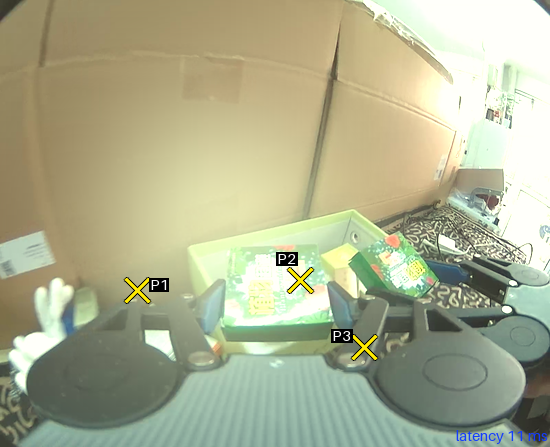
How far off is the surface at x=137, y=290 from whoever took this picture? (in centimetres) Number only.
27.8
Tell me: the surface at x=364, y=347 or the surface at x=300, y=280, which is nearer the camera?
surface at x=364, y=347
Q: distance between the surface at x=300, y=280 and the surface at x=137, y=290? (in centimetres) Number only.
23.5
